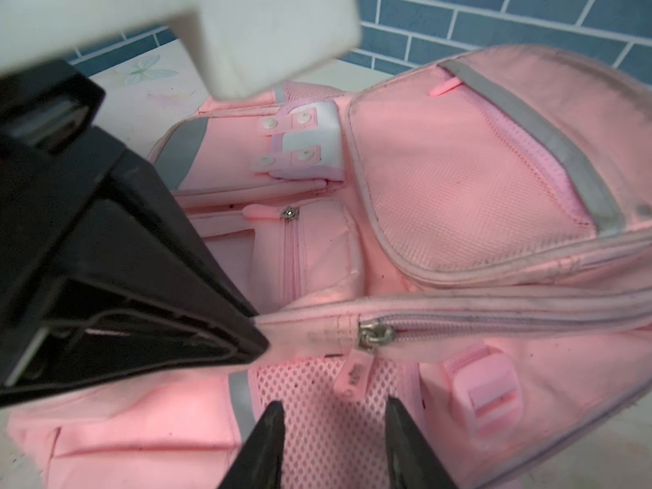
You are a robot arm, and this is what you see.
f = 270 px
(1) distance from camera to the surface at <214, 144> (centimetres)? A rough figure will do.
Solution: 26 centimetres
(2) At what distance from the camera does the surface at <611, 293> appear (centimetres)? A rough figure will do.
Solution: 11 centimetres
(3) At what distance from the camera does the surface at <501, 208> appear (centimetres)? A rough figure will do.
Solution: 14 centimetres
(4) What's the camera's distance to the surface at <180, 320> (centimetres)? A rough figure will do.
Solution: 8 centimetres
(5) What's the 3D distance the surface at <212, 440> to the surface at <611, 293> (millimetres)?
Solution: 179 millimetres
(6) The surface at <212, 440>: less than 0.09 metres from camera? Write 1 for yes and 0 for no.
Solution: 0
